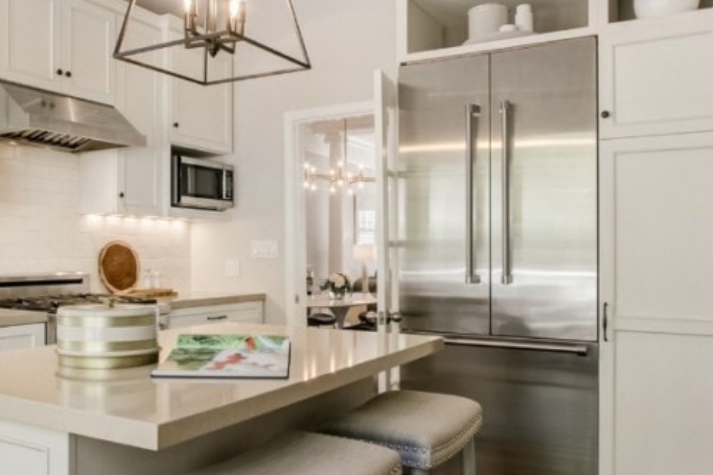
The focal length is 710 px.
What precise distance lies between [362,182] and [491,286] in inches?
180

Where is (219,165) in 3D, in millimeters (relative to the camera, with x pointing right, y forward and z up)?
(-889, 4522, 463)

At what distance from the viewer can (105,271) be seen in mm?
4050

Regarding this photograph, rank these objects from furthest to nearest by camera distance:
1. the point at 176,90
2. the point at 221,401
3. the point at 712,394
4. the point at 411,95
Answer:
the point at 176,90 → the point at 411,95 → the point at 712,394 → the point at 221,401

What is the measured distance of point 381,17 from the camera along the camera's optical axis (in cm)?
411

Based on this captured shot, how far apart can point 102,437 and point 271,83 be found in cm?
355

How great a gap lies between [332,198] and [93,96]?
3956mm

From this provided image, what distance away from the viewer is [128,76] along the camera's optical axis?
391 cm

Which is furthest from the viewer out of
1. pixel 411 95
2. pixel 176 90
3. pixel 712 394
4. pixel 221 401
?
pixel 176 90

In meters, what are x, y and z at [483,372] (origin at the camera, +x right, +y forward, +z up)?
(0.57, 3.30, -0.62)

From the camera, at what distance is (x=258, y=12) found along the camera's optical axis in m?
4.60

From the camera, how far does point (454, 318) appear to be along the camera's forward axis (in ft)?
10.9

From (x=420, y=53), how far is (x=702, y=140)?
50.9 inches

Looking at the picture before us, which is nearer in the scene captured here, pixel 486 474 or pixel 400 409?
pixel 400 409

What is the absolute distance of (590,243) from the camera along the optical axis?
3.10m

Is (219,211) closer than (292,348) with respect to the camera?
No

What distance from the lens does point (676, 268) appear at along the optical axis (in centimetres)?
298

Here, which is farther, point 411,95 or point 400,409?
point 411,95

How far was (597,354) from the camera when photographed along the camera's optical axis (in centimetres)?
310

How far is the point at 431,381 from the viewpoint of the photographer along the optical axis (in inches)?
134

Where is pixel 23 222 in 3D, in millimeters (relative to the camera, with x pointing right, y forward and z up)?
(-1750, 3593, 78)

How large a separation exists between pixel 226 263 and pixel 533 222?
2.18m

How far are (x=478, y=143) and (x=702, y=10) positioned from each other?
1.01 m
